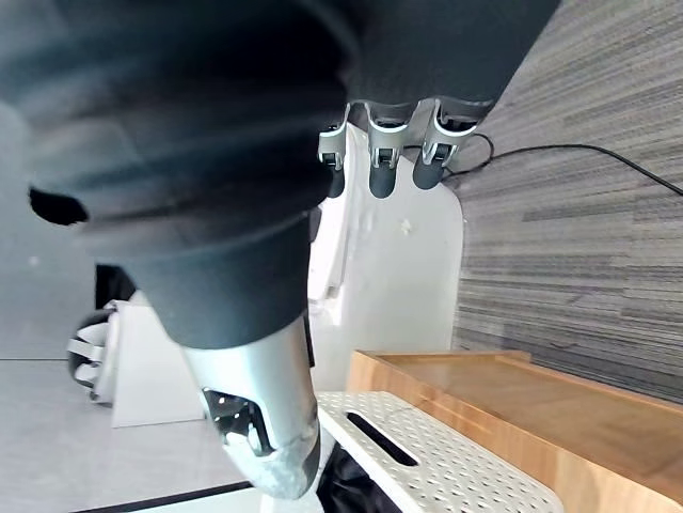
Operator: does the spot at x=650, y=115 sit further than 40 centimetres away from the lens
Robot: Yes
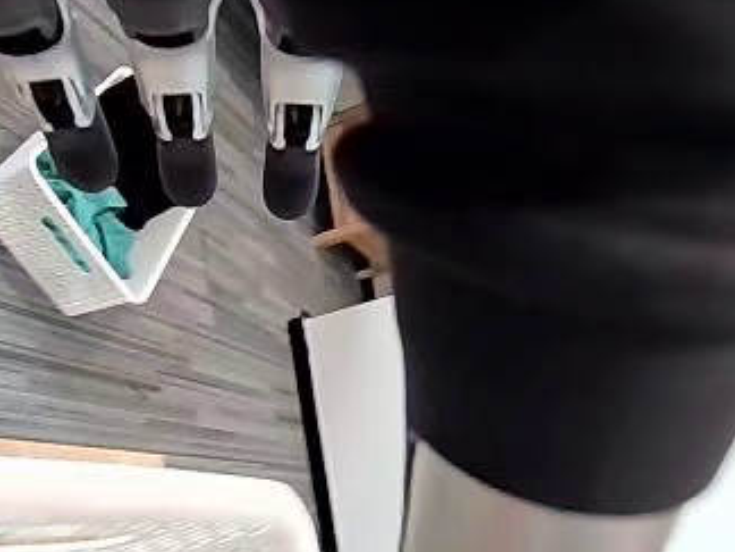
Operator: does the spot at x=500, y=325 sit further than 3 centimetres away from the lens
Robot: Yes
